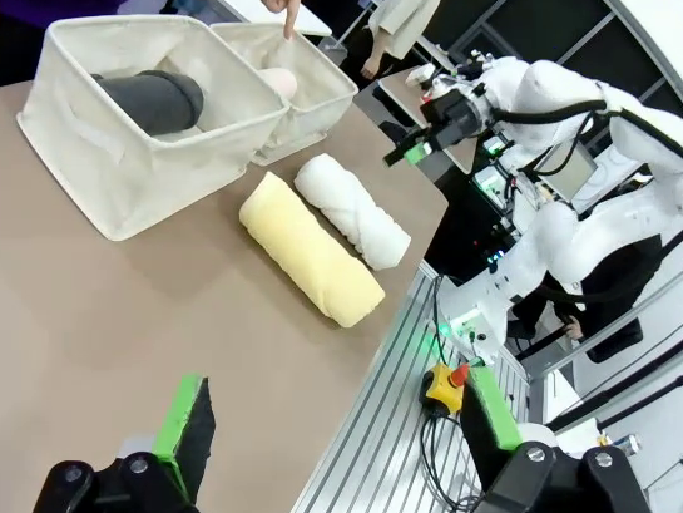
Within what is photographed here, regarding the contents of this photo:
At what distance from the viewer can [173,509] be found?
7.8 cm

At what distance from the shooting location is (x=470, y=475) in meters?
0.818

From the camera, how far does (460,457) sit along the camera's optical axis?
837 mm

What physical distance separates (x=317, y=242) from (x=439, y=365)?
46.7 centimetres

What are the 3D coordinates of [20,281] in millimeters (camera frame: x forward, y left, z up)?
(340, 291, -23)

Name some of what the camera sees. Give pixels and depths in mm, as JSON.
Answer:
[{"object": "table", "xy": [80, 312], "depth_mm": 369}, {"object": "grey towel", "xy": [151, 100], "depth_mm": 502}, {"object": "white towel", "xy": [352, 207], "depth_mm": 699}, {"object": "yellow towel", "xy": [306, 247], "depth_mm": 560}]

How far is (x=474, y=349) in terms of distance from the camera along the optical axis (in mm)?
1039

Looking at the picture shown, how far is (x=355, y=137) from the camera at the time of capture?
103.4cm

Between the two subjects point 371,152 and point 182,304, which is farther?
point 371,152

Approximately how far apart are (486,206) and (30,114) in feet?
6.343

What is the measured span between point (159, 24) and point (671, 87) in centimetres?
458.0

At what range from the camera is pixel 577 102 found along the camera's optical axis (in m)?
0.622

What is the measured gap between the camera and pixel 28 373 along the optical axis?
30.3cm

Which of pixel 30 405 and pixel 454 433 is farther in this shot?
pixel 454 433

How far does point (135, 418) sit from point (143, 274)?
0.157 meters

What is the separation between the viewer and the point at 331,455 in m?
0.651

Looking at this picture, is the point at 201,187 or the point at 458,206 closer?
the point at 201,187

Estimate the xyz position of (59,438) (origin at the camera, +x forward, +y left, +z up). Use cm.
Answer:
(29.1, 22.3, -14.5)
